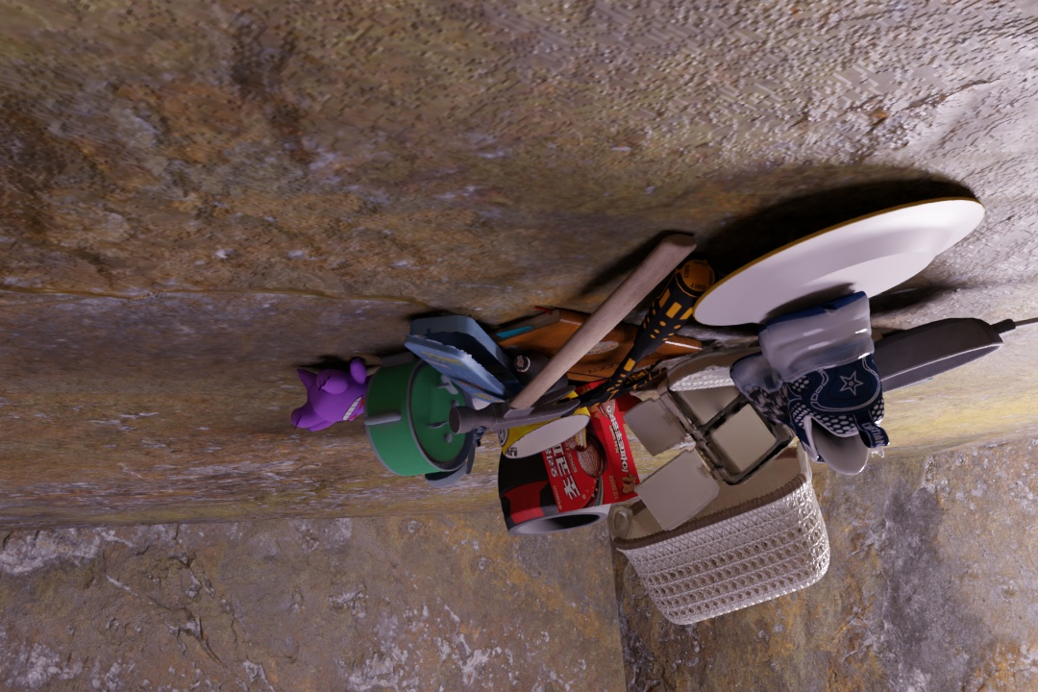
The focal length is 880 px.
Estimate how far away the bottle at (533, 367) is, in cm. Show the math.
Opposite edges: (513, 363), (567, 380)
Real size parallel to the image plane ≈ 5.7 cm
Size in the image = √((567 − 513)² + (380 − 363)²) = 57 px
Distance from the camera = focal length × real size / size in the image = 880 × 5.7 / 57 = 88.0 cm
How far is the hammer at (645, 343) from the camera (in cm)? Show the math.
Opposite edges: (704, 259), (592, 405)
Real size parallel to the image plane ≈ 17.4 cm
Size in the image = √((704 − 592)² + (405 − 259)²) = 184 px
Distance from the camera = focal length × real size / size in the image = 880 × 17.4 / 184 = 83.2 cm
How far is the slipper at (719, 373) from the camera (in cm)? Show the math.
Opposite edges: (668, 378), (872, 348)
Real size parallel to the image plane ≈ 21.8 cm
Size in the image = √((872 − 668)² + (378 − 348)²) = 206 px
Distance from the camera = focal length × real size / size in the image = 880 × 21.8 / 206 = 93.1 cm
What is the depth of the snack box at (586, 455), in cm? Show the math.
Opposite edges: (595, 406), (594, 507)
Real size parallel to the image plane ≈ 13.2 cm
Size in the image = √((595 − 594)² + (507 − 406)²) = 101 px
Distance from the camera = focal length × real size / size in the image = 880 × 13.2 / 101 = 115.0 cm
